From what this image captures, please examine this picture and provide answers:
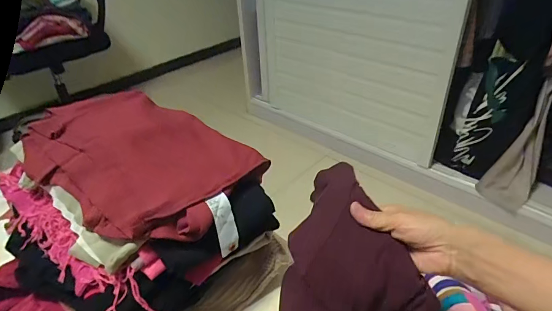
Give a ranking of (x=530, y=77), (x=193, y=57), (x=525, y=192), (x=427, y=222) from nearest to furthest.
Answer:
(x=427, y=222) < (x=530, y=77) < (x=525, y=192) < (x=193, y=57)

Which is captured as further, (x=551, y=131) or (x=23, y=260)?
(x=551, y=131)

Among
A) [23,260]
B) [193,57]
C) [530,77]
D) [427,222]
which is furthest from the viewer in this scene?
[193,57]

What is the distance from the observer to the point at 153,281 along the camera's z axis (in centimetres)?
42.5

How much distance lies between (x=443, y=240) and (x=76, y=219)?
1.462ft

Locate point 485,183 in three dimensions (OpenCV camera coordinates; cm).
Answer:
(77.3, 10.3, 132.2)

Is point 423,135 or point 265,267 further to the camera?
point 423,135

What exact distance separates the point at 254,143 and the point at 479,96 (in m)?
1.257

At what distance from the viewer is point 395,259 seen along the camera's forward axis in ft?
1.236

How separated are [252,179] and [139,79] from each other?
2.152 meters

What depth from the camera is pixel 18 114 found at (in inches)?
75.54

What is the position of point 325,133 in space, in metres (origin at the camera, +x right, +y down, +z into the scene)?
(0.249, -0.112, 1.784)

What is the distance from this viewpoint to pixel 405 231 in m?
0.373

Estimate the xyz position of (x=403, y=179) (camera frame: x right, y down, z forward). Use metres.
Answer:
(0.537, 0.100, 1.510)

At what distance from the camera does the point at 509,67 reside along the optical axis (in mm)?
1138

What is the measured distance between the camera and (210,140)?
1.846 feet

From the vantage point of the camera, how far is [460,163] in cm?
137.8

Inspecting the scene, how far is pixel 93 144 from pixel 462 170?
4.305ft

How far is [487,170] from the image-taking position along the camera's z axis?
131.2 cm

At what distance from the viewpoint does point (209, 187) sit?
47.9 cm

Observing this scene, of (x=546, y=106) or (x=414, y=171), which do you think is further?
(x=414, y=171)

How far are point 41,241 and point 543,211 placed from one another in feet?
4.697

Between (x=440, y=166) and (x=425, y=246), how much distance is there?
3.877ft
